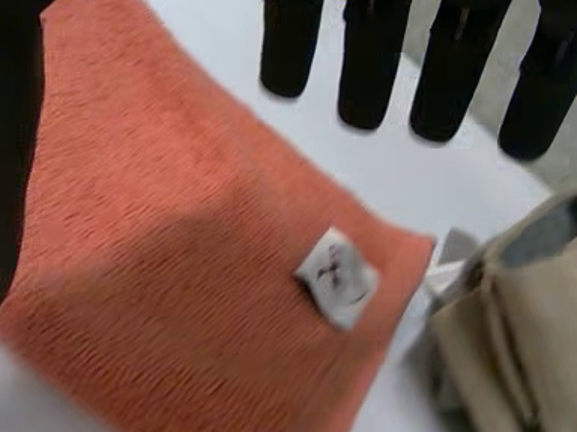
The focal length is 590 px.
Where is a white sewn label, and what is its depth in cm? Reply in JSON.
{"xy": [335, 273], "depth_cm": 26.7}
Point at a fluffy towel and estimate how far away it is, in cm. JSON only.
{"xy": [155, 303], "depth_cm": 20.6}
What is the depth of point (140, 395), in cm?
18.1
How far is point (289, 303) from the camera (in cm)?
24.2
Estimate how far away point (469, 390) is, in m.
0.22
